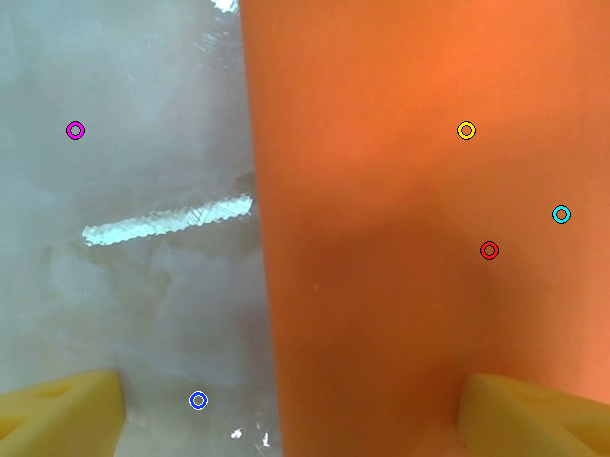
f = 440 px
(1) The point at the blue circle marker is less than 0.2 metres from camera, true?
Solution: Yes.
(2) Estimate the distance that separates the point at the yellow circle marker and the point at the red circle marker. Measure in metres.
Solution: About 0.023 metres.
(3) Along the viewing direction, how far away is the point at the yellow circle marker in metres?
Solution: About 0.082 metres.
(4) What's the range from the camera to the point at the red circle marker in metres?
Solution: About 0.085 metres.
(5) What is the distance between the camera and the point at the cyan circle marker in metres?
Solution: About 0.085 metres.
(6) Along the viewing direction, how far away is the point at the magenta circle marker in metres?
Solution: About 0.084 metres.
